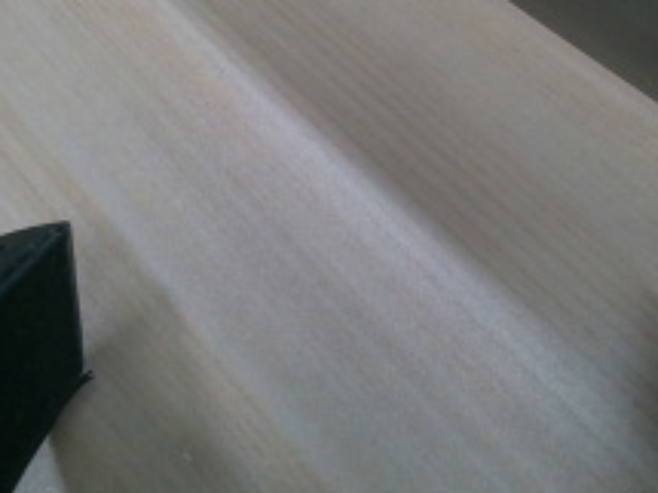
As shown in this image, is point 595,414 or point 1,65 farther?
point 1,65

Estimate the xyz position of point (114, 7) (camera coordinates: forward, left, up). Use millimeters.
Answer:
(126, 42, 46)

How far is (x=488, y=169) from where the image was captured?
0.111 metres

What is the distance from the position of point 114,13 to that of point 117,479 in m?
0.084

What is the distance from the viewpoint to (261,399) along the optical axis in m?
0.097

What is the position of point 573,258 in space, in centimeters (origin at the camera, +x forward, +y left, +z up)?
(10.5, -3.8, -0.2)

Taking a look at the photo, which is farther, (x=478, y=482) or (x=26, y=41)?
(x=26, y=41)

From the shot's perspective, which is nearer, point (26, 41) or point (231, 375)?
point (231, 375)

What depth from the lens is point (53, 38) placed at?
12.3cm

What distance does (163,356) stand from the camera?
99mm

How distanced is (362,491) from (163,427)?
29 mm

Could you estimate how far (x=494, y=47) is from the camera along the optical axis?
12.2cm

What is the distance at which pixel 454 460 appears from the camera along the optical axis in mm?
93

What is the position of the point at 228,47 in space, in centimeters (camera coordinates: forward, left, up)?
(12.2, 1.9, 3.7)

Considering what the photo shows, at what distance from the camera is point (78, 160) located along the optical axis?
112 mm

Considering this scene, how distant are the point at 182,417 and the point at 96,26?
0.076 m

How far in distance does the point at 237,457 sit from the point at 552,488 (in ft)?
0.141

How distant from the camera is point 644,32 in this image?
0.107 meters

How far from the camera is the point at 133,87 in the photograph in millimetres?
118

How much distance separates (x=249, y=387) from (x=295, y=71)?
0.186 ft
